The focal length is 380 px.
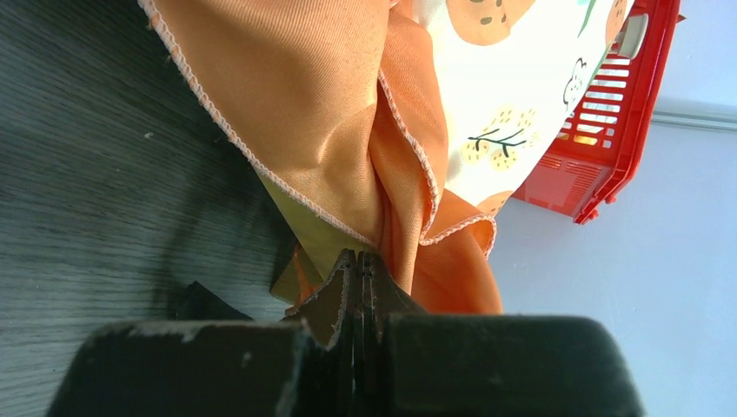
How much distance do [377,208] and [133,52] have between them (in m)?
0.111

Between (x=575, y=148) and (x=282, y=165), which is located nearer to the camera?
(x=282, y=165)

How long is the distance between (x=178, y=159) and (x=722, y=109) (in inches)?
40.17

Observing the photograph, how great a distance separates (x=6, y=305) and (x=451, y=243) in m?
0.154

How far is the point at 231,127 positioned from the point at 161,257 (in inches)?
4.35

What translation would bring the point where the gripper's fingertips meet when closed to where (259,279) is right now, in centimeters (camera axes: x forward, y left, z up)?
(9.2, 6.7, -2.7)

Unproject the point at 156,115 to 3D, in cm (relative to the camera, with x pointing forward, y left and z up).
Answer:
(15.5, 8.8, 3.9)

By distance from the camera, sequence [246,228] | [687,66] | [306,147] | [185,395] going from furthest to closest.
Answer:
1. [687,66]
2. [246,228]
3. [306,147]
4. [185,395]

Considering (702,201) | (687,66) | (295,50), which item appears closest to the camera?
(295,50)

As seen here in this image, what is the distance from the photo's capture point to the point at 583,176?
546 mm

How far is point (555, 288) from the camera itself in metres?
0.841

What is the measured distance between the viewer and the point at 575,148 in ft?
1.607

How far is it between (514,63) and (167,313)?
0.191m

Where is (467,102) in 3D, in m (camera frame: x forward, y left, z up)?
(0.135, -0.036, 0.039)

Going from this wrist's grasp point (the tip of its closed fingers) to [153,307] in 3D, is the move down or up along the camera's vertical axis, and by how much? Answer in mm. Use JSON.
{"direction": "down", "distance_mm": 28}

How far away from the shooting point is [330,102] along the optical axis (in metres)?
0.087

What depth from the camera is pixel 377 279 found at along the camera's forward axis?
0.352 ft

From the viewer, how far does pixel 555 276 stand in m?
0.846

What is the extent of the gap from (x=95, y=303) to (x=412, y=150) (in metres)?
0.141

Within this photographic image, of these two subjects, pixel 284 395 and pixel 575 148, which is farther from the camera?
pixel 575 148

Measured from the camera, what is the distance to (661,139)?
83.0 centimetres

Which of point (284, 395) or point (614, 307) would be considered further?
point (614, 307)

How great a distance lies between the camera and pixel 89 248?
0.470ft

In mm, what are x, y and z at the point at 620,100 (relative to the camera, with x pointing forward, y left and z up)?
(470, -320, 138)

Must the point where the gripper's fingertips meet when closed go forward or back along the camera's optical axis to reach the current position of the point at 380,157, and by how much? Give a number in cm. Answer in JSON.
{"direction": "back", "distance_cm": 3.9}

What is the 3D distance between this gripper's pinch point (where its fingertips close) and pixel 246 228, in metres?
0.098

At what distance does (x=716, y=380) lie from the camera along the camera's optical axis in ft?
2.299
